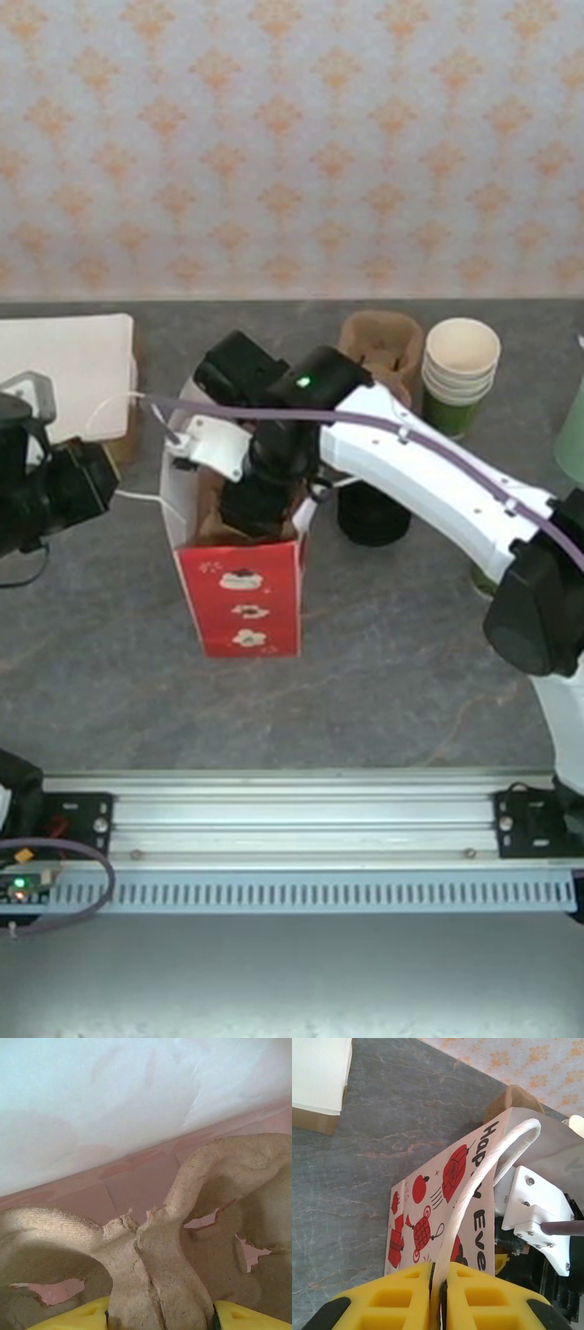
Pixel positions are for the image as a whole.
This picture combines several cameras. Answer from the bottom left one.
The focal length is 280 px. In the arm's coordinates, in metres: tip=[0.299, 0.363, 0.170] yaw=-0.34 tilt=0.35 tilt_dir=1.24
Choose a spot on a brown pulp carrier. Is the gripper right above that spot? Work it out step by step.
Brown pulp carrier: pixel (252, 1218)
Where the gripper would land: (170, 1314)
Offset right in the image ≈ 0.041 m
Offset up in the image ≈ 0.026 m
Image right, in the arm's axes = (cos(yaw), sin(yaw)) = (cos(-0.34), sin(-0.34)) = (0.943, -0.333)
Image up, in the arm's axes = (-sin(yaw), cos(yaw)) = (0.333, 0.943)
Move = offset right × image right + offset up × image up = 0.041 × (0.943, -0.333) + 0.026 × (0.333, 0.943) = (0.047, 0.011) m
Target = tip + move = (0.299, 0.363) + (0.047, 0.011) = (0.346, 0.374) m
Distance to move = √(0.047² + 0.011²) = 0.048 m
Lined up (within 0.02 m)? 0.048 ≥ 0.02, so no
